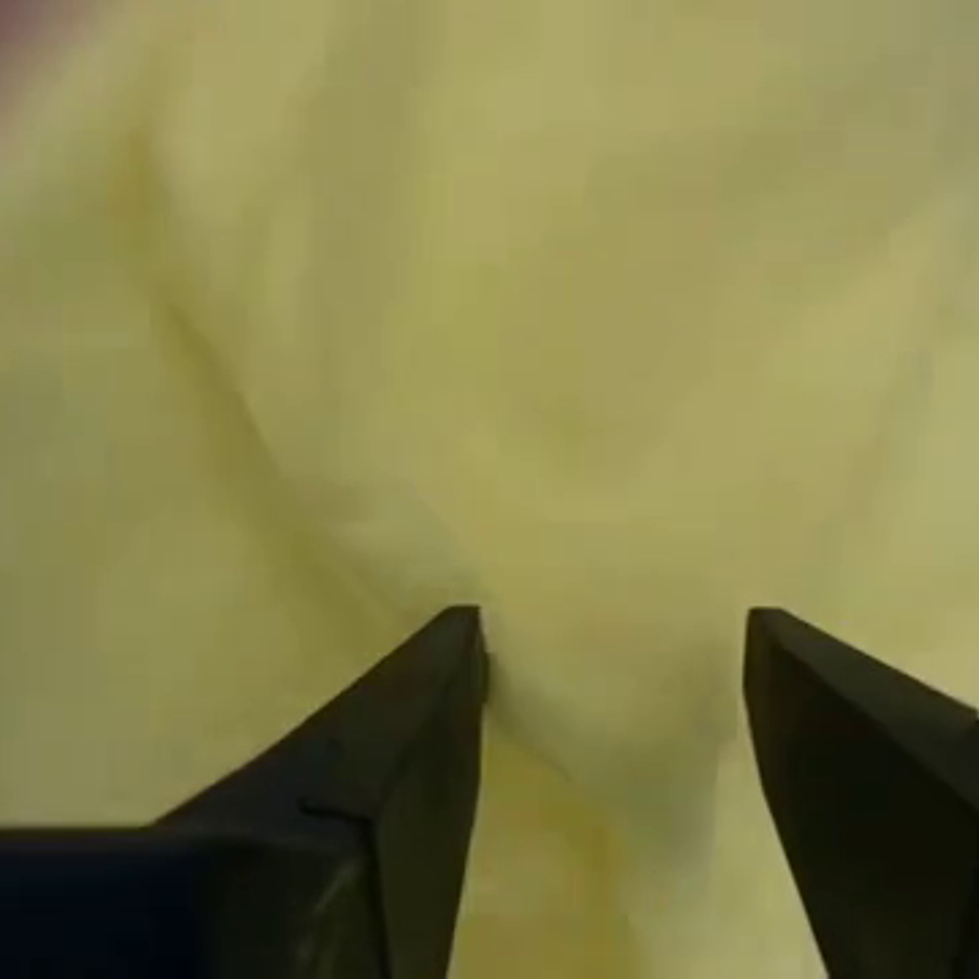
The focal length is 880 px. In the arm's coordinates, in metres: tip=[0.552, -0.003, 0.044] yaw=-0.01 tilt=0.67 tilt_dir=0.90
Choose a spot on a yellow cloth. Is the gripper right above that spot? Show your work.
Yellow cloth: pixel (624, 316)
Spot straight below the gripper: (515, 649)
Error right in the image: about 0.019 m
Error up in the image: about 0.058 m
Image right, in the arm's axes = (cos(yaw), sin(yaw)) = (cos(-0.01), sin(-0.01)) = (1.000, -0.010)
Image up, in the arm's axes = (-sin(yaw), cos(yaw)) = (0.010, 1.000)
Move = error right * image right + error up * image up = 0.019 * (1.000, -0.010) + 0.058 * (0.010, 1.000) = (0.020, 0.058) m
New position = tip + move = (0.552, -0.003) + (0.020, 0.058) = (0.572, 0.055) m
Distance to move = sqrt(0.020^2 + 0.058^2) = 0.061 m
Lined up (within 0.02 m)? 0.061 >= 0.02, so no
